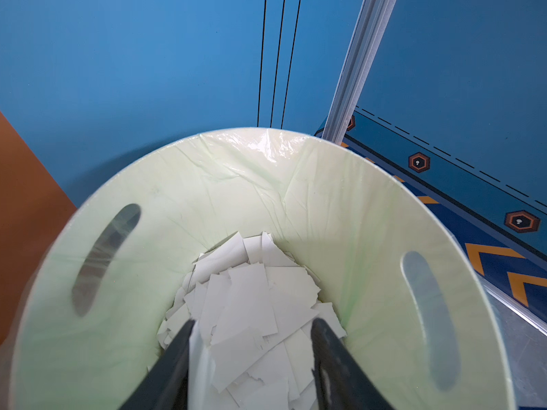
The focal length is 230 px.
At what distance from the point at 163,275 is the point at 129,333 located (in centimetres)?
7.4

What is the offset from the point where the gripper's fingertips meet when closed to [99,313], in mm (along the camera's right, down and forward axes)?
(-118, 24, 62)

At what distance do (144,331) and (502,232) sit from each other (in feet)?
2.140

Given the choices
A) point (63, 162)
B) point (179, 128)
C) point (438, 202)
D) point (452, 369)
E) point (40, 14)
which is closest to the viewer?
point (452, 369)

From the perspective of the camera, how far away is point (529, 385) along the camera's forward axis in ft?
1.304

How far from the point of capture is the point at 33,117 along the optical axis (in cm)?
20.8

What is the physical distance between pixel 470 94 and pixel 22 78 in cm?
63.2

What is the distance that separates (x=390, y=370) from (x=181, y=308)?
0.815ft

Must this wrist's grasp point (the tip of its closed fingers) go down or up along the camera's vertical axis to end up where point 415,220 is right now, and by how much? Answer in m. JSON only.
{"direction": "up", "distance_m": 0.038}

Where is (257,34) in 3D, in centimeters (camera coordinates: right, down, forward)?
(-2.5, -23.9, 33.9)

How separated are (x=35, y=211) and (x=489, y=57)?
693 mm

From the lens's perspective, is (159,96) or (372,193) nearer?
(372,193)

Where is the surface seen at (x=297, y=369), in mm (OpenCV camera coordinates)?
(28, 182, 277)

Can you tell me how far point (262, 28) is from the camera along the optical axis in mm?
339

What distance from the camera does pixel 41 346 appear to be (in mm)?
107

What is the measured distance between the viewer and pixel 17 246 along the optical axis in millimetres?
262

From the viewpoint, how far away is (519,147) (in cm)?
42.3

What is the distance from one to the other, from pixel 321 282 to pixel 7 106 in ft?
1.281

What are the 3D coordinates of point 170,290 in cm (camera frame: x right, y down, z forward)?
(-13.2, 10.1, 28.3)

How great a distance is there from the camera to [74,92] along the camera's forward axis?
22.0 centimetres

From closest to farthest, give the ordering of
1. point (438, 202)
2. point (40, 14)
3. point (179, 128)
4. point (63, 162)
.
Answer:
1. point (40, 14)
2. point (63, 162)
3. point (179, 128)
4. point (438, 202)

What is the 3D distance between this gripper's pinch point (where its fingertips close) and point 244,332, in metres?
0.230

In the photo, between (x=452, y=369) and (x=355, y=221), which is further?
(x=355, y=221)

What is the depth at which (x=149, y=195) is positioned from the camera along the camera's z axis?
0.203 m

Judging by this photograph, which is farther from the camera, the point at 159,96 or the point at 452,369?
the point at 159,96

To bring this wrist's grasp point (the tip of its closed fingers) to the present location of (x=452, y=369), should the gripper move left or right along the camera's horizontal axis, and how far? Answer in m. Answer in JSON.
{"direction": "right", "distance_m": 0.112}

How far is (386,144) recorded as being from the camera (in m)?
0.588
